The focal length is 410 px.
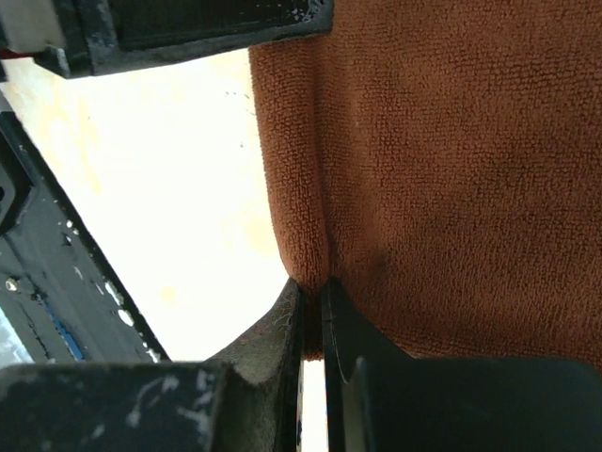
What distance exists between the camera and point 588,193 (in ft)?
0.33

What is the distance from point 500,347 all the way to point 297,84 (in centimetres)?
10.1

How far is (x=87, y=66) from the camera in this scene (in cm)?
7.8

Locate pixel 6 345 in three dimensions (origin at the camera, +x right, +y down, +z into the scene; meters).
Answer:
(-0.215, 0.087, 0.309)

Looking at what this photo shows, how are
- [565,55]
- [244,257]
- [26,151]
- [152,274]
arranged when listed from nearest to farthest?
[565,55], [244,257], [152,274], [26,151]

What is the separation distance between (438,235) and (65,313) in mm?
245

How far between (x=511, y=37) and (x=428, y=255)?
0.211ft

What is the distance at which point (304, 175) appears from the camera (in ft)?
0.41

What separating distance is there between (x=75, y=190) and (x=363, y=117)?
0.604ft

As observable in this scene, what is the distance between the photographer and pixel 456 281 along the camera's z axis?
121 millimetres

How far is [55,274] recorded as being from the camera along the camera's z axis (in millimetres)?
263

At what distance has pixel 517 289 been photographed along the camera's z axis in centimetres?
11.3

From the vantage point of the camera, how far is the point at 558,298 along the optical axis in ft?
0.36

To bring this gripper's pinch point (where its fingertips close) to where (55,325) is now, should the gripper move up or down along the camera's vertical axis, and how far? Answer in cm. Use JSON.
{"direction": "down", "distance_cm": 4.2}

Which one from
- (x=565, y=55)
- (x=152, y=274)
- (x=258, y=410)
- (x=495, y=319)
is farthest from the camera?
(x=152, y=274)

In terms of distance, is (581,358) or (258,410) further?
(581,358)

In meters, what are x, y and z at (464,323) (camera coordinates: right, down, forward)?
(0.051, 0.030, 0.122)

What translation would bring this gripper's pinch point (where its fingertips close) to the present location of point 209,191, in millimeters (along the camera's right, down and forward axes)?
(-47, -37, 36)

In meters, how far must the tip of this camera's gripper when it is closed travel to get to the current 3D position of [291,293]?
0.03

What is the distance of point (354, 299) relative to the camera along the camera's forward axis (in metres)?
0.13

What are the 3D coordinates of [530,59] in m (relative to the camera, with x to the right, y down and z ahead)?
(0.060, -0.043, 0.101)

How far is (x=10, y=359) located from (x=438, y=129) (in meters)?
0.34

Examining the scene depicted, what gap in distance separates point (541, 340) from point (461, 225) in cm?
4.0

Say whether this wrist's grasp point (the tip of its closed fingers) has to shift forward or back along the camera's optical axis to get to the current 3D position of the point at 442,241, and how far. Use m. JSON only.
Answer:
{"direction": "back", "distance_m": 0.028}

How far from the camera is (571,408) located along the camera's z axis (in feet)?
0.10

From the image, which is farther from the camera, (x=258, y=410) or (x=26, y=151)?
(x=26, y=151)

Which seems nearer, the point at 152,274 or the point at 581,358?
the point at 581,358
